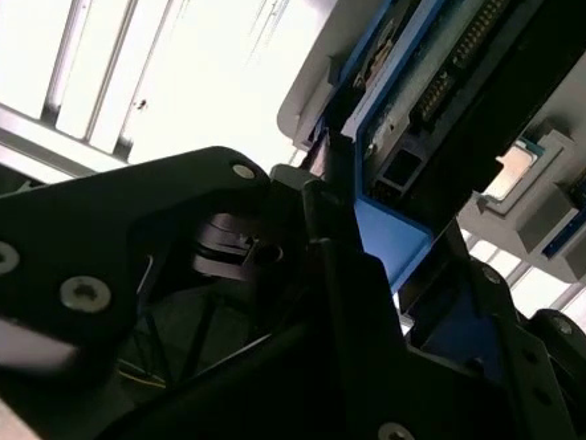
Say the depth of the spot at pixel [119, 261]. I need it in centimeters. 8
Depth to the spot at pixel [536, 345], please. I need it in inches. 4
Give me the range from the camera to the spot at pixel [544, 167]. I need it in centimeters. 26
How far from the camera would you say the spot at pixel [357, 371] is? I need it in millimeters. 73
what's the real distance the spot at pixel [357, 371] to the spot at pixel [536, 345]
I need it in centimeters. 5
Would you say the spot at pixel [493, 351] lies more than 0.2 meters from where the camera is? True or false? False
